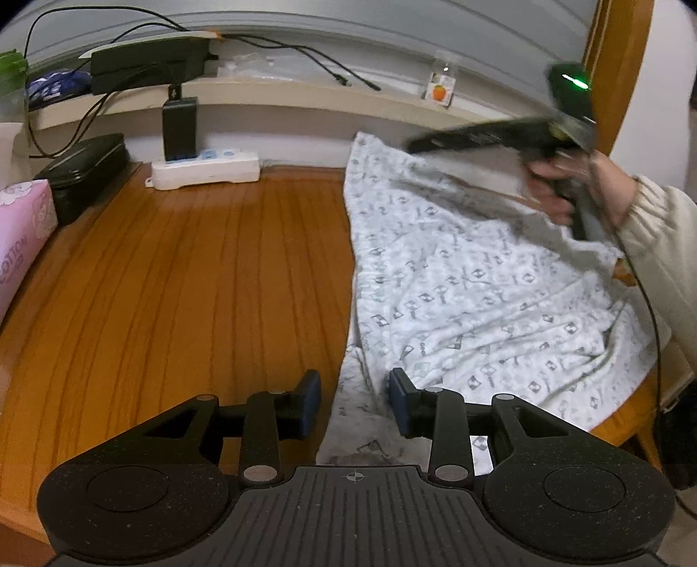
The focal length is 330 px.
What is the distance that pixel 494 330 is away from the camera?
0.214 m

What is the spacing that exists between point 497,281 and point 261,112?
33.2cm

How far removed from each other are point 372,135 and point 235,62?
21.6 centimetres

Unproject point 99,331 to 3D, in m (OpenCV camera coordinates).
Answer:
(-0.159, 0.026, 0.151)

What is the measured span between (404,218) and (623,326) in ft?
0.831

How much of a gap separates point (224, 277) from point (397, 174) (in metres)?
0.267

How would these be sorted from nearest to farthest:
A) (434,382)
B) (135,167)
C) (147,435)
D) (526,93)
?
(147,435) < (434,382) < (135,167) < (526,93)

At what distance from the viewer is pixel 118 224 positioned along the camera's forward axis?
23.2cm

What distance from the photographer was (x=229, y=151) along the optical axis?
32.6 centimetres

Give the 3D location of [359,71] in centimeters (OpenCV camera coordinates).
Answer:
(0.2, -32.1, 40.1)

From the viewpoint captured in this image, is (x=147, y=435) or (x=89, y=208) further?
(x=89, y=208)

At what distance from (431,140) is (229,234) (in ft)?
0.660

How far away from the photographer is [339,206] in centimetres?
32.7

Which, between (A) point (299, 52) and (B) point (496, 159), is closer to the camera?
(A) point (299, 52)

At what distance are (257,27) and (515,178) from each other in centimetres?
47.6

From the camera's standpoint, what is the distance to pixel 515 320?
230 millimetres

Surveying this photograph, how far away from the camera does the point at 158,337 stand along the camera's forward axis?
0.161 meters

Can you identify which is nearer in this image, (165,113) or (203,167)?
(165,113)

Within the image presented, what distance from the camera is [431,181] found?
0.397 m

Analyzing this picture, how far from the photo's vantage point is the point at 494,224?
1.124ft

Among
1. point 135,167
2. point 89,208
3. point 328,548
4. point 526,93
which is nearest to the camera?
point 328,548

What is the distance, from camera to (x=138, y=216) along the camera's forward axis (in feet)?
0.810

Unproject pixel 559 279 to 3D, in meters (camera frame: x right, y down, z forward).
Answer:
(0.214, -0.010, 0.295)
